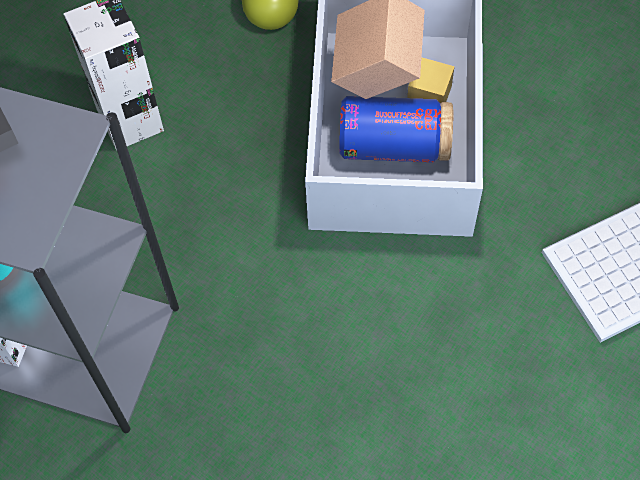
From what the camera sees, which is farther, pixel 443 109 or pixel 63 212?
pixel 443 109

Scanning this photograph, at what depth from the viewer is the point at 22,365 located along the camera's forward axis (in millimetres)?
1369

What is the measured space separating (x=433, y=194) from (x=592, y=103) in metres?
0.305

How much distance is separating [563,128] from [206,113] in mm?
457

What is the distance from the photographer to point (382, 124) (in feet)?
4.658

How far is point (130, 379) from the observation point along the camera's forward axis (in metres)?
1.359

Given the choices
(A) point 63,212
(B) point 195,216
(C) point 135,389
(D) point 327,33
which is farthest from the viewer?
(D) point 327,33

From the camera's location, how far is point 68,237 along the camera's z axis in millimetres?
1208

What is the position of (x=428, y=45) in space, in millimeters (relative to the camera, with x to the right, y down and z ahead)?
(143, -257, 1560)

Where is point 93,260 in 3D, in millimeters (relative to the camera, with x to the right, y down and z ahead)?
(-229, 21, 1196)

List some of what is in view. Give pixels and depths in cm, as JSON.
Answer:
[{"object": "box", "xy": [378, 46], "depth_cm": 135.5}, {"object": "jar", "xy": [396, 129], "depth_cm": 141.9}]

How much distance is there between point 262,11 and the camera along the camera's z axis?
1528 mm

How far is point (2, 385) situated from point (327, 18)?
0.616 m

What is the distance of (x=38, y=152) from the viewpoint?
1.011m

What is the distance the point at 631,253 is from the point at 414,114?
0.306m

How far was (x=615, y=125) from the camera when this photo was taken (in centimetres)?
150.3

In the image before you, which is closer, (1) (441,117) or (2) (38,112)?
(2) (38,112)

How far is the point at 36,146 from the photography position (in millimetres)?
1013
